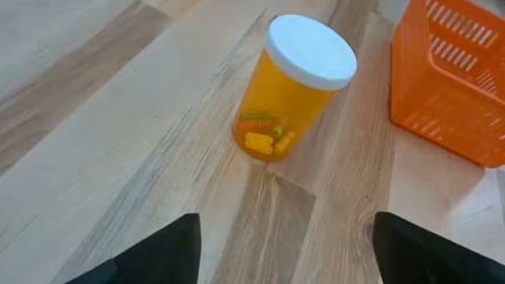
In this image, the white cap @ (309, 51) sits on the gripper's right.
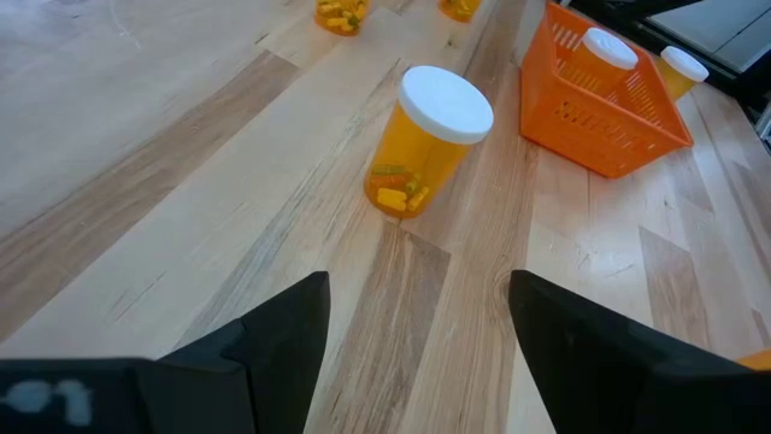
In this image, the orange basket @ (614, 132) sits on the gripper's right.
